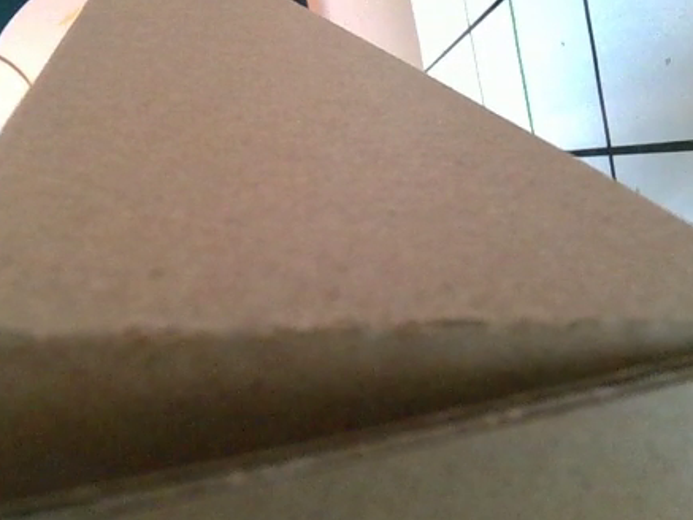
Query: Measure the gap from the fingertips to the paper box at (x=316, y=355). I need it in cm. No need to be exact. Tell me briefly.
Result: The paper box lies roughly 5 centimeters from the fingertips.
